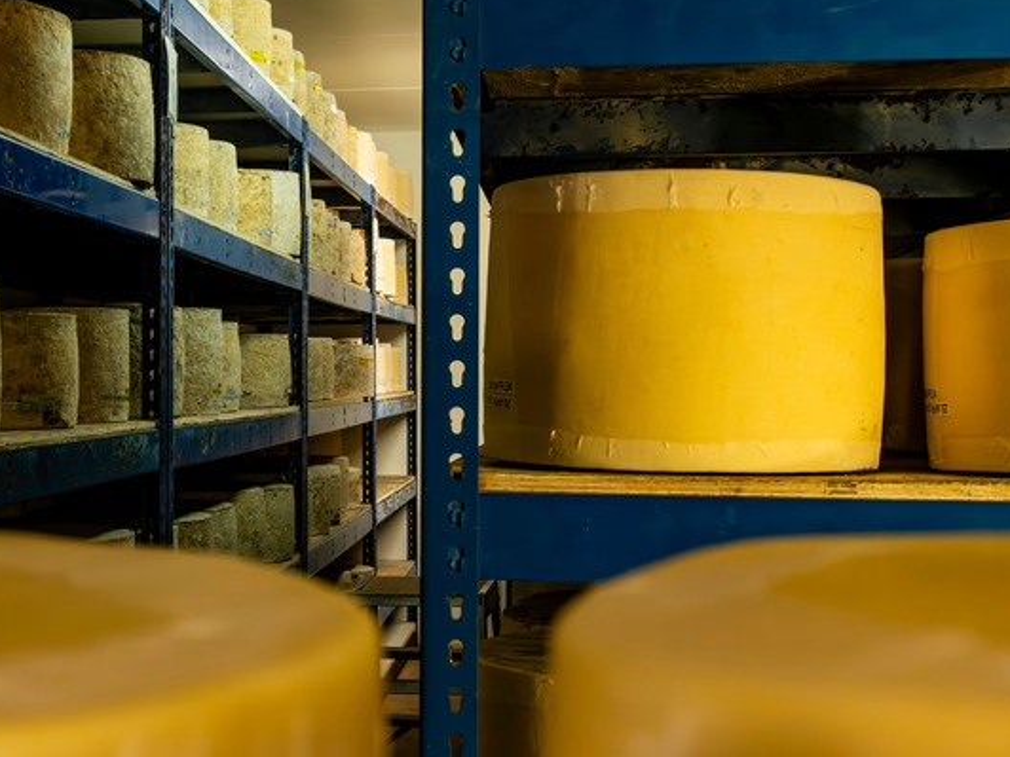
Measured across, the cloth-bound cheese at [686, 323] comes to 0.37 m.
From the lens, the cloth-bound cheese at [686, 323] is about 1.60 m away.
